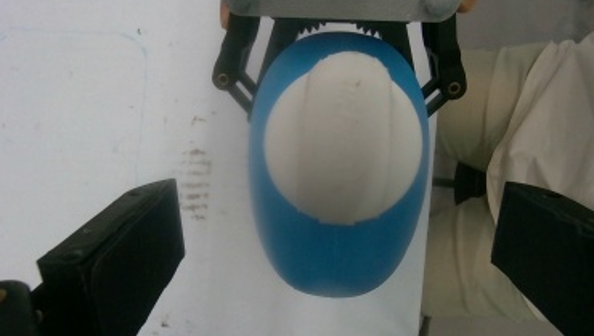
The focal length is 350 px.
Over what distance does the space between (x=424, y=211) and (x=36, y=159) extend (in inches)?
16.04

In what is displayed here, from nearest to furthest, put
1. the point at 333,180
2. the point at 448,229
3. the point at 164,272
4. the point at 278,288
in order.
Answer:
1. the point at 333,180
2. the point at 164,272
3. the point at 278,288
4. the point at 448,229

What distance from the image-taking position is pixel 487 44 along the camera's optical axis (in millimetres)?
1013

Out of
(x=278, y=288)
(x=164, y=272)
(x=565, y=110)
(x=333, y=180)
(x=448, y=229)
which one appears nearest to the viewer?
(x=333, y=180)

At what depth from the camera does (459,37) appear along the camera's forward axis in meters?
1.017

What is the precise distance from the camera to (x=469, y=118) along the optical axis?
0.472 meters

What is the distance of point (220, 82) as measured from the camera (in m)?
0.147

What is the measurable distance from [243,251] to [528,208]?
0.291 meters

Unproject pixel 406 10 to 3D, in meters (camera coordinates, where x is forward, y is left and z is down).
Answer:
(0.070, -0.022, -0.032)

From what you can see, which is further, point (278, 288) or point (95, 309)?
point (278, 288)

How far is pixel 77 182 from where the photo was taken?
364 millimetres

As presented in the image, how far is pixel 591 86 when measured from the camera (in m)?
0.393

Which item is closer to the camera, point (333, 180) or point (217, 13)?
point (333, 180)

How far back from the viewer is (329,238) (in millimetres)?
80

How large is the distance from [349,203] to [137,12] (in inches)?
14.91

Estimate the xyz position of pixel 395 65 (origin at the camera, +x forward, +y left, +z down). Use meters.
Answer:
(0.086, -0.025, -0.026)

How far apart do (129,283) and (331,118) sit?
63 mm

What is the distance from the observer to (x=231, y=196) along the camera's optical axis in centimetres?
35.3

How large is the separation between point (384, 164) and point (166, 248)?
7.2 cm

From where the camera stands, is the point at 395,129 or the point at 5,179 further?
the point at 5,179

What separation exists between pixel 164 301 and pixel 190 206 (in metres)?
0.101

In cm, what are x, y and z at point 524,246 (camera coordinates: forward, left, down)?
(10.0, -6.7, 2.3)

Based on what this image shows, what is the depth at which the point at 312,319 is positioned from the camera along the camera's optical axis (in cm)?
34.8
